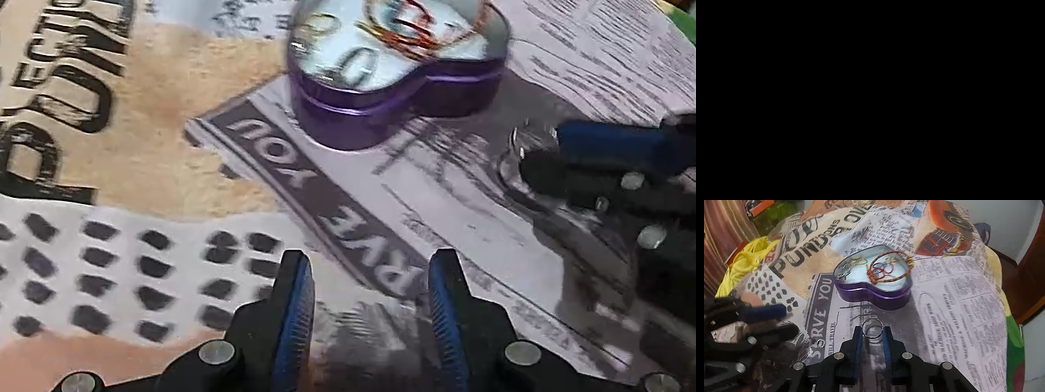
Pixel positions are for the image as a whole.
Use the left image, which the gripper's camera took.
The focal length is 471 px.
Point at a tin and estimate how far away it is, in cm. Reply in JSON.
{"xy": [396, 104], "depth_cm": 18.5}
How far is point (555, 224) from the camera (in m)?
0.174
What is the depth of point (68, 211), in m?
0.125
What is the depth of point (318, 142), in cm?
19.7
